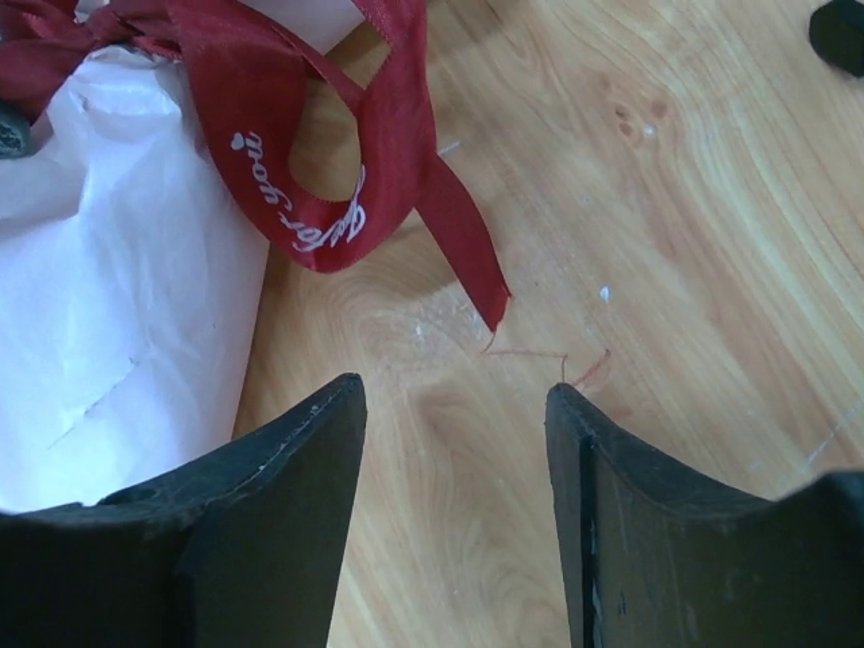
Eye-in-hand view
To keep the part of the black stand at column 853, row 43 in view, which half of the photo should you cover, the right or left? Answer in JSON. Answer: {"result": "left"}
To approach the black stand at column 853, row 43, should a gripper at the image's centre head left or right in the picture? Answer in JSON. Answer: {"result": "right"}
